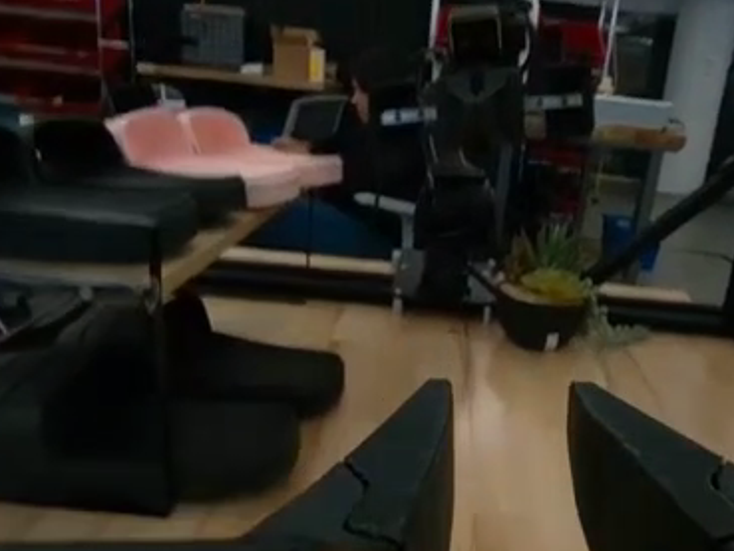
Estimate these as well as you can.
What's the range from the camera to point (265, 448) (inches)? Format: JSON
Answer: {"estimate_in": 16.8}
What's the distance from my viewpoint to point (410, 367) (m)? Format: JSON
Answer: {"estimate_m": 0.622}
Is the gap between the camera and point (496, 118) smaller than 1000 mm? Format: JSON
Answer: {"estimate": true}
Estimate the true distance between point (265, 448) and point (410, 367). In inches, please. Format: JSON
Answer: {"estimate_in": 8.9}
